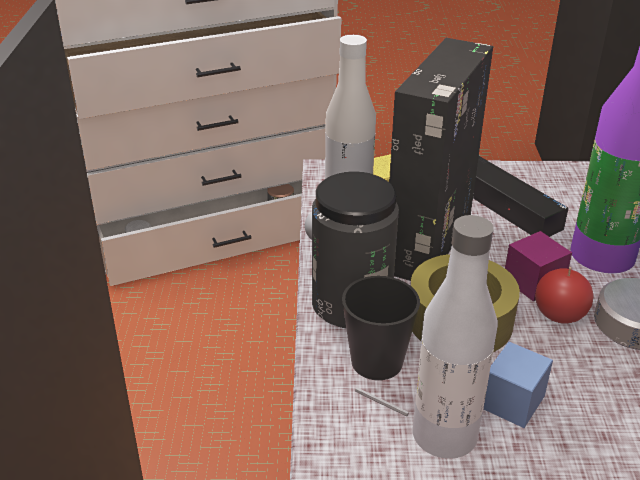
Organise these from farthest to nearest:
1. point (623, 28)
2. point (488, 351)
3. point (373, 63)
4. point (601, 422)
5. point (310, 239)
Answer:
point (373, 63)
point (623, 28)
point (310, 239)
point (601, 422)
point (488, 351)

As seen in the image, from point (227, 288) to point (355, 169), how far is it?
1.171 metres

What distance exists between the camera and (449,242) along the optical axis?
972mm

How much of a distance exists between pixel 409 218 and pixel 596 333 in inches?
9.12

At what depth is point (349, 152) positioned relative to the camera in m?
0.974

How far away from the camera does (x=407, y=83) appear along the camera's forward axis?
833mm

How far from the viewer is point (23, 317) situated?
0.943 metres

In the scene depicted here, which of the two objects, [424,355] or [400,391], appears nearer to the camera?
[424,355]

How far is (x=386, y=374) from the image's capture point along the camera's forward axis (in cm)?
80.7

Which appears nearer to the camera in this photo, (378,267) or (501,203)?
(378,267)

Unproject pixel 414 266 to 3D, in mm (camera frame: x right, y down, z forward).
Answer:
(106, 30, 926)

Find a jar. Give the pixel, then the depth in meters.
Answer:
(350, 237), 0.798 meters

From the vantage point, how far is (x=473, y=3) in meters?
3.842

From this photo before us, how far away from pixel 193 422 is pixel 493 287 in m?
1.028

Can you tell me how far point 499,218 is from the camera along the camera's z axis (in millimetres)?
1047

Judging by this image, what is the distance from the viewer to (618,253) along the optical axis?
3.078 feet

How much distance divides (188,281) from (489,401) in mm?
1448

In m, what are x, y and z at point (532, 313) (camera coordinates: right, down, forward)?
(0.232, 0.080, 0.896)
